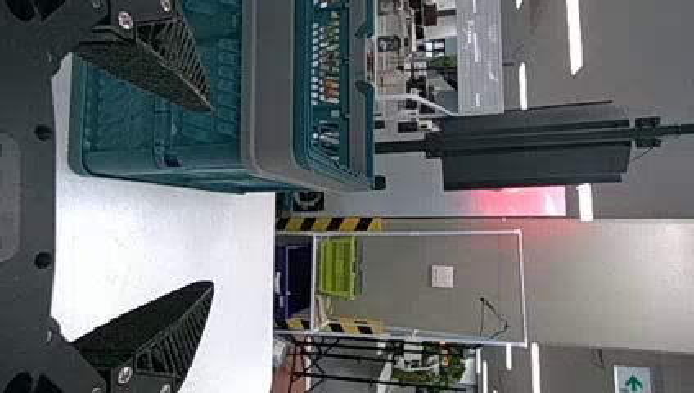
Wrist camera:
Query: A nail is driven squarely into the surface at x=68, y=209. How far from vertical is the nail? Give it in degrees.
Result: 0
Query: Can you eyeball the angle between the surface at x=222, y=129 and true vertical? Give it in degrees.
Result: 4
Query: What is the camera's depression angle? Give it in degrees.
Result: 15
